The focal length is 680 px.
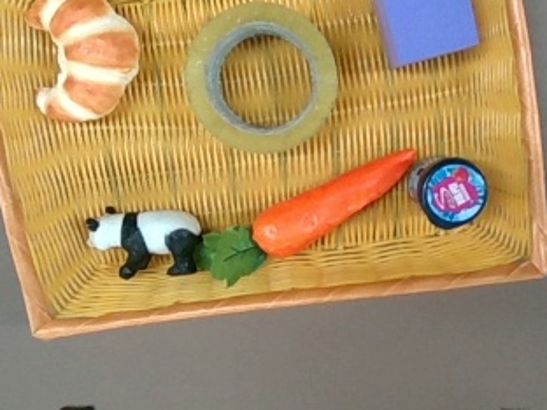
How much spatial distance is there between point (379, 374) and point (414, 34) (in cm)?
28.7

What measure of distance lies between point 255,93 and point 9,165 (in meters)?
0.192

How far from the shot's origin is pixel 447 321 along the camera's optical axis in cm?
56.8

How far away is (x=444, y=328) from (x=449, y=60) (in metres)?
0.224

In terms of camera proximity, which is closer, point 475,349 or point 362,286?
point 362,286

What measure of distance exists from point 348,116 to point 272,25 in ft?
0.326

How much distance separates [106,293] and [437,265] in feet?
0.861

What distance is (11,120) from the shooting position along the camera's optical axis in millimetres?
530

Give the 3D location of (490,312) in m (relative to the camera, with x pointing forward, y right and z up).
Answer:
(0.564, 0.184, -0.092)

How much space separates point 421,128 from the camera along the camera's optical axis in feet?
1.777

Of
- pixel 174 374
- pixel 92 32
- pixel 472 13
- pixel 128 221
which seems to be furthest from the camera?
pixel 174 374

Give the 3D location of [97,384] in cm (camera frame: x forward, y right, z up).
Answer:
(60.0, -14.9, -15.4)

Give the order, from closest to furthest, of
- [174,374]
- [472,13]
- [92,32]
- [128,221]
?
[472,13] → [92,32] → [128,221] → [174,374]

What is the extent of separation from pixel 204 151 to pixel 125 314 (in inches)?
5.59

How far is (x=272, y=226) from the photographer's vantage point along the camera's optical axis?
527mm

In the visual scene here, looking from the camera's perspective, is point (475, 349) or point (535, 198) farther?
point (475, 349)

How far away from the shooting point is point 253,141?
50.8 cm

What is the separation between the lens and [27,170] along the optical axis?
0.539m

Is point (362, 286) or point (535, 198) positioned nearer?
point (535, 198)

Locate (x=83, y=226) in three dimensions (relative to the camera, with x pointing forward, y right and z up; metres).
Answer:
(0.569, -0.153, -0.018)

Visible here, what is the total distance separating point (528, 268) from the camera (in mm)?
490

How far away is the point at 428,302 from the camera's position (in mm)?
568

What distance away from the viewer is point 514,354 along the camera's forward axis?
22.35 inches
